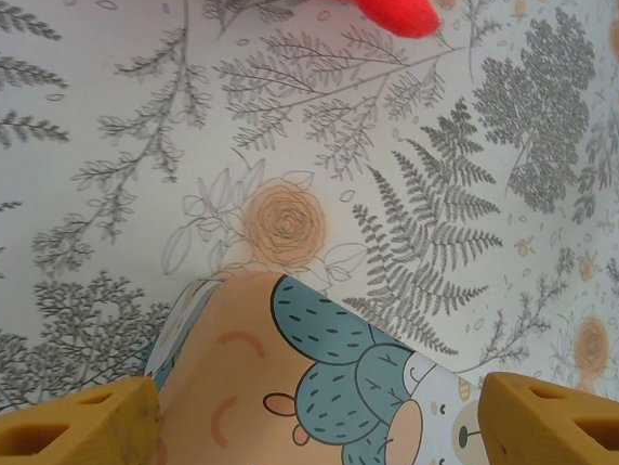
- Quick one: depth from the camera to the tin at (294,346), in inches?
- 4.3 in
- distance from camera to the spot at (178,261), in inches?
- 6.7 in
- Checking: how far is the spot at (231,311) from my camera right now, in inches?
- 4.5 in
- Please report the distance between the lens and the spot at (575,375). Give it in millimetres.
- 277 mm
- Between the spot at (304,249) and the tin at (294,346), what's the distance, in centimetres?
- 8.8 cm
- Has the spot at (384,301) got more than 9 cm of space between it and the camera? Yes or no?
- Yes
